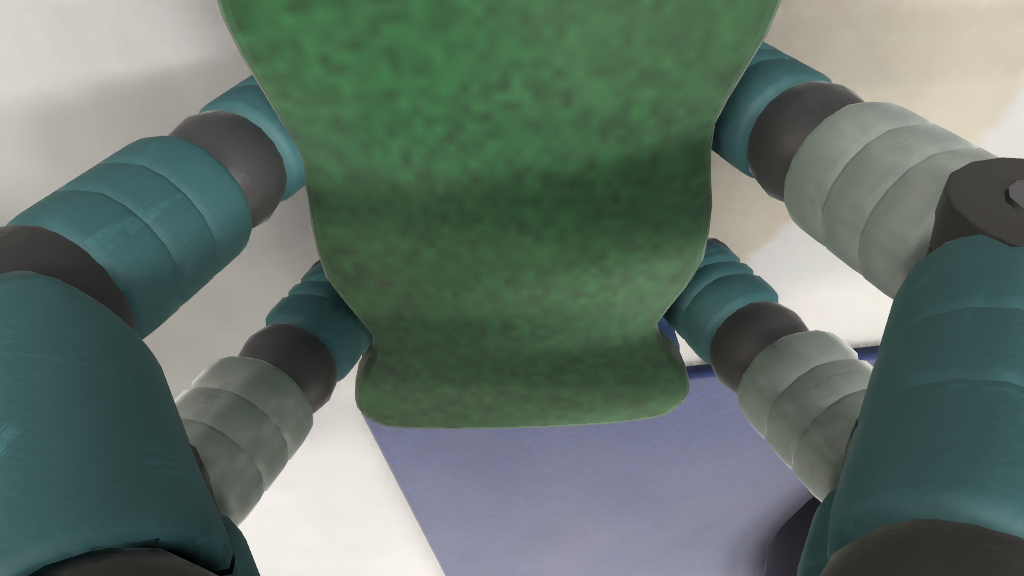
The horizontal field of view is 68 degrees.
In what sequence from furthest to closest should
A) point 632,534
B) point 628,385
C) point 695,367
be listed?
point 632,534 → point 695,367 → point 628,385

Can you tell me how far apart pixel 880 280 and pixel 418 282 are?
2.54 inches

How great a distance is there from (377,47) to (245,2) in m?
0.015

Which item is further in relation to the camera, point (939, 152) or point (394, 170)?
point (394, 170)

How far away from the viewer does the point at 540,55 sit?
3.54 inches

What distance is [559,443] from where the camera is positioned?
0.204 metres

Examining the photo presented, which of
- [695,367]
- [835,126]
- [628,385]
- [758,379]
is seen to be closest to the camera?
[835,126]

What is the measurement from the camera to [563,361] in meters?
0.133

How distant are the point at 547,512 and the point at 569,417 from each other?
3.83 inches

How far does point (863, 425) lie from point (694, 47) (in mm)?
50

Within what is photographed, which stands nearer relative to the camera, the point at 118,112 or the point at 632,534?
the point at 118,112

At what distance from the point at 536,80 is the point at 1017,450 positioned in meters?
0.063

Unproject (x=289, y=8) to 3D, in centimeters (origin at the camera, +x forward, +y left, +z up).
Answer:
(8.5, 2.5, 3.1)

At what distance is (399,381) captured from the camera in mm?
136

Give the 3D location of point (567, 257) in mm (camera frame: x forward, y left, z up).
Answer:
(114, -8, 5)

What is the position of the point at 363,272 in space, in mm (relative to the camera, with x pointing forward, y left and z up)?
(116, 23, 2)

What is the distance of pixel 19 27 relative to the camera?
120mm

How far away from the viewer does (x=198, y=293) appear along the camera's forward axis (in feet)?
0.540

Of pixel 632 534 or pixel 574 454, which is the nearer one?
pixel 574 454

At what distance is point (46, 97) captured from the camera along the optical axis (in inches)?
5.08

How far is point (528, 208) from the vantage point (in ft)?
0.350

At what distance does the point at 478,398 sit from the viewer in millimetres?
140

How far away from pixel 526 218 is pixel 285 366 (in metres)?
0.043
